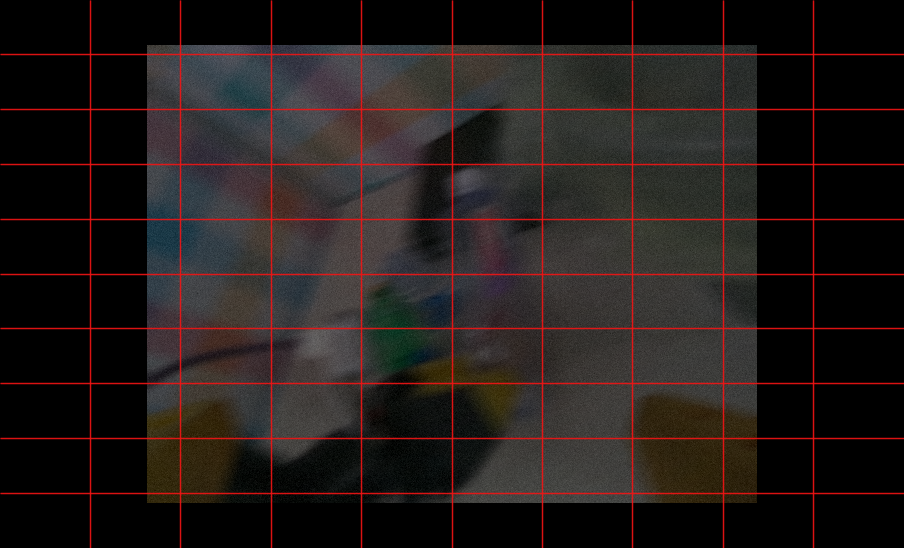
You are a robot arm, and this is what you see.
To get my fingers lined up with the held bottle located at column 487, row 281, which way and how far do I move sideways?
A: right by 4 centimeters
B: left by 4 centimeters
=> A: right by 4 centimeters
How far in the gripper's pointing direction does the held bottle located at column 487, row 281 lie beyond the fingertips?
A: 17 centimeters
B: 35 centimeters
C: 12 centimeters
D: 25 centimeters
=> A: 17 centimeters
